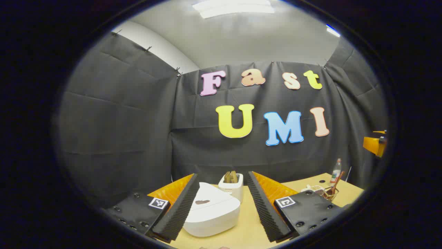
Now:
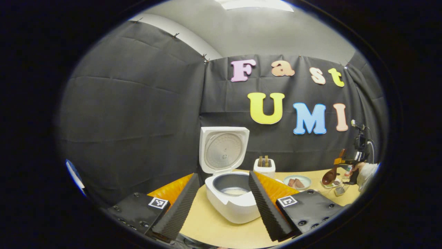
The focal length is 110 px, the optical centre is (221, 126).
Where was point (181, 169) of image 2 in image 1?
[156, 185]
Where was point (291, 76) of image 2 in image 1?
[262, 85]
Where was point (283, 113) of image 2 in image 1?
[253, 125]
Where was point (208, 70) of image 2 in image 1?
[179, 85]
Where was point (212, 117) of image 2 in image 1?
[182, 133]
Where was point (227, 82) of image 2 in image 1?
[197, 96]
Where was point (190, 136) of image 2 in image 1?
[161, 152]
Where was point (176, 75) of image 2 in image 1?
[146, 91]
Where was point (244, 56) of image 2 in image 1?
[215, 67]
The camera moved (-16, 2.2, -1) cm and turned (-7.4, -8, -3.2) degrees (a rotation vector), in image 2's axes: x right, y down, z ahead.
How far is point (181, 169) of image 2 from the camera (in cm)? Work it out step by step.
In image 1: (156, 185)
Lens distortion: too large to triangulate
Estimated depth ≈ 97.3 cm
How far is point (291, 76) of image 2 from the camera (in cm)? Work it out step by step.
In image 1: (262, 85)
Lens distortion: too large to triangulate
Estimated depth ≈ 88.0 cm
